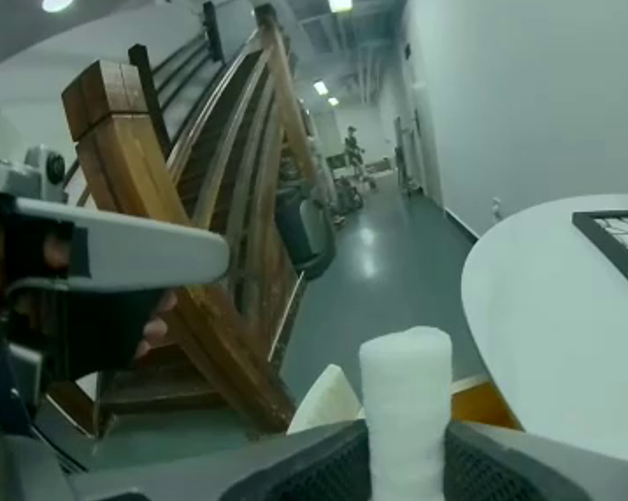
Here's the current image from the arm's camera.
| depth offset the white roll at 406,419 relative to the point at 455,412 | -0.16 metres |
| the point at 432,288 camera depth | 1.43 metres |
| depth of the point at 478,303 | 0.17 metres |
